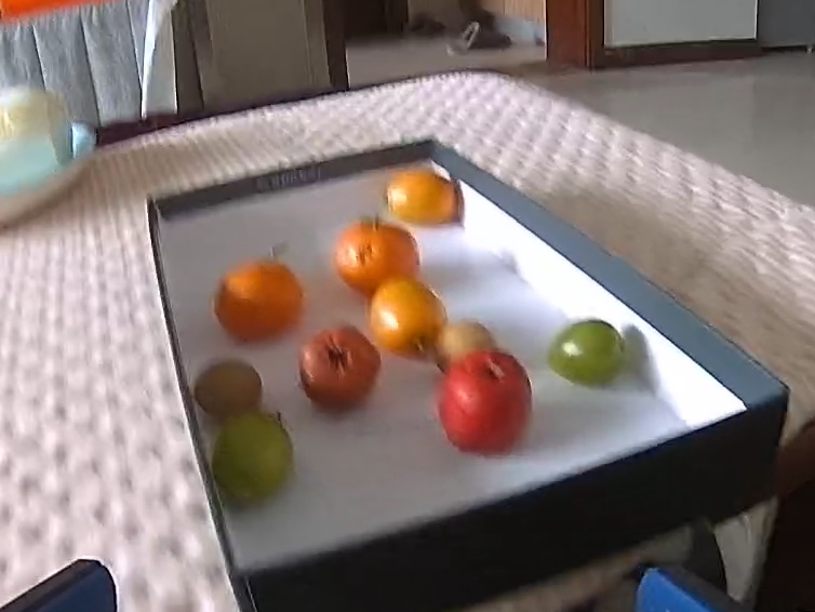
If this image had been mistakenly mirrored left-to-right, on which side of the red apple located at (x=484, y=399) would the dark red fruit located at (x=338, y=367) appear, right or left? Right.
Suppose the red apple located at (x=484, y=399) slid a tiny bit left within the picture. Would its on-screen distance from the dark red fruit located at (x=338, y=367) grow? No.
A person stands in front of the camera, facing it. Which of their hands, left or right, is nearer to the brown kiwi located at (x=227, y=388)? Right.
